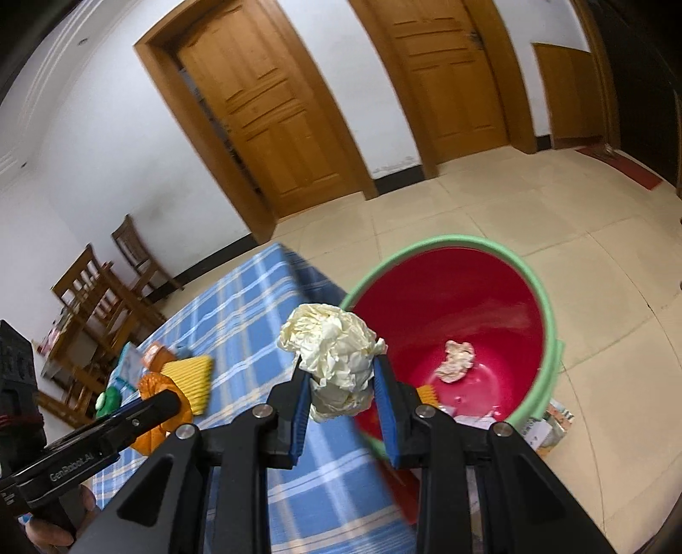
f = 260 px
estimated 3D distance, point (125, 315) to point (324, 221) - 151 cm
crumpled cream paper wad pixel - (330, 350)
closest to lens, point (278, 302) or point (302, 76) - point (278, 302)
